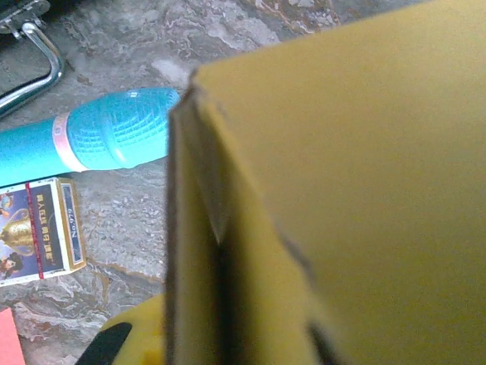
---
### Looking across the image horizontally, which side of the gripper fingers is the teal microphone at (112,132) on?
left

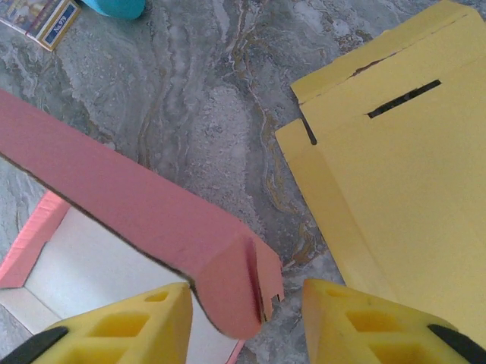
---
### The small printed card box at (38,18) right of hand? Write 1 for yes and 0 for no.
0

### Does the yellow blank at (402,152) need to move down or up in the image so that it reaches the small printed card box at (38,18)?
up

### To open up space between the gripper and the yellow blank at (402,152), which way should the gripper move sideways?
left

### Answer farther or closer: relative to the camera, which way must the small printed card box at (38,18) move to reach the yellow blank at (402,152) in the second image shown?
closer

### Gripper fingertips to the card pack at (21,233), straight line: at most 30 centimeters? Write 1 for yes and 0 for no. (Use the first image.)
1

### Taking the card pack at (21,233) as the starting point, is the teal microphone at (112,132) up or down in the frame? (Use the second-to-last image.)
up

